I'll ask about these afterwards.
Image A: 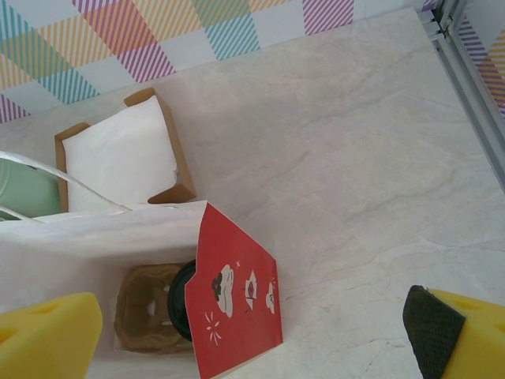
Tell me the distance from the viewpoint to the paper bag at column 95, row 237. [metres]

0.288 m

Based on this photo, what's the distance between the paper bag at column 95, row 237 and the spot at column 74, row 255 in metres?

0.082 m

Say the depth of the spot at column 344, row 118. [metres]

0.502 m

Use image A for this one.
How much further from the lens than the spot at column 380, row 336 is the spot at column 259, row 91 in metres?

0.181 m

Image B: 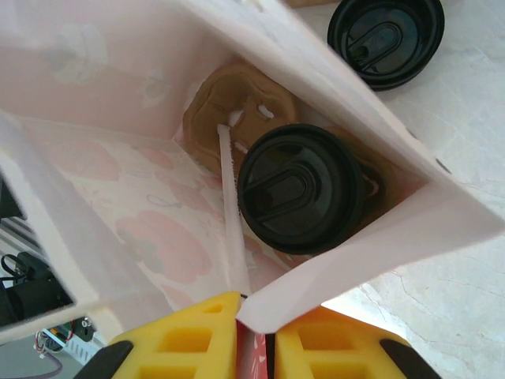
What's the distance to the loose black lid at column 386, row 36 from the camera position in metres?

0.271 m

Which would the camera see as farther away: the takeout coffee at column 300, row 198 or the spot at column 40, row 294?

the spot at column 40, row 294

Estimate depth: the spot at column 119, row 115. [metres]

0.243 m

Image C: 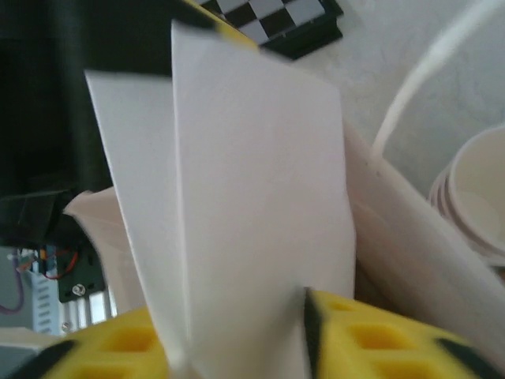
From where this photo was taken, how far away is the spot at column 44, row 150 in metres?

0.080 m

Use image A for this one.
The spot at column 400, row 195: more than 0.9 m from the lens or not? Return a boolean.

false

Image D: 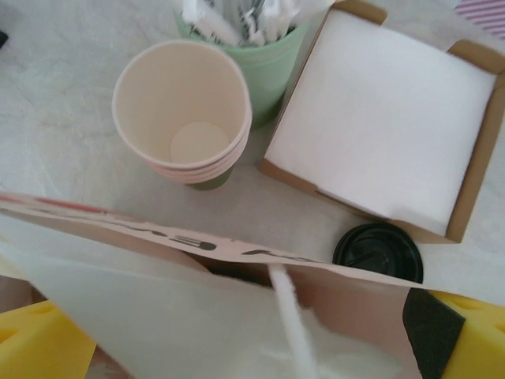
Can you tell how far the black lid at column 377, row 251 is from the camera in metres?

0.323 m

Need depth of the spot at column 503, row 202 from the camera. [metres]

0.357 m

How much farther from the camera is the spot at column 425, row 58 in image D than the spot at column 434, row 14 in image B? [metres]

0.096 m

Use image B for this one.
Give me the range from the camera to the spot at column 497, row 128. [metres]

0.257 m

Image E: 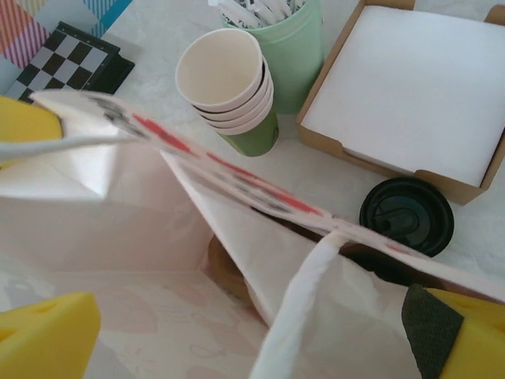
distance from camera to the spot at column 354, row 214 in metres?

0.370 m

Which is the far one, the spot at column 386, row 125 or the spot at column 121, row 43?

the spot at column 121, row 43

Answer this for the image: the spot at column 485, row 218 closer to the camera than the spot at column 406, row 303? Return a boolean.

false

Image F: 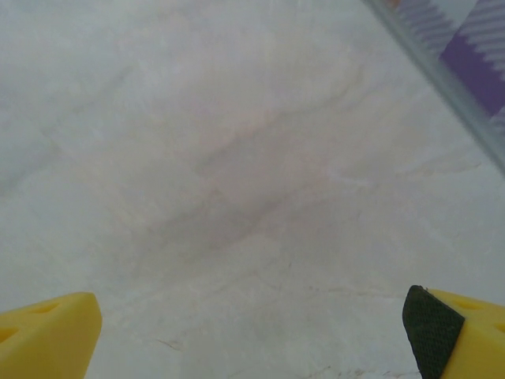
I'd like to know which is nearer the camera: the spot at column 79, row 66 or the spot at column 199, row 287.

the spot at column 199, row 287

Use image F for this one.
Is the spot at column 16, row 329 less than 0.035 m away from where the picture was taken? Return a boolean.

false

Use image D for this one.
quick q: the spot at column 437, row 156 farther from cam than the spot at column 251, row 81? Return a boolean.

true

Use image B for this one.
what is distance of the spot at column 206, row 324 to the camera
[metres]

0.069 m

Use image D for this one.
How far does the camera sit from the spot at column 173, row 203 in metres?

0.344 m

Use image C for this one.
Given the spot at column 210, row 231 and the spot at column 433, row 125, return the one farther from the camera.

the spot at column 433, row 125

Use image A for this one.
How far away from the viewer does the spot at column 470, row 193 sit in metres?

0.417 m

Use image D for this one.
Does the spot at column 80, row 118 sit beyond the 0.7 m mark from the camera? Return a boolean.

false

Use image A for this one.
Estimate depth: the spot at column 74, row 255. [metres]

0.344 m

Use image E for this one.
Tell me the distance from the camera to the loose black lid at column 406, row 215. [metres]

0.337 m

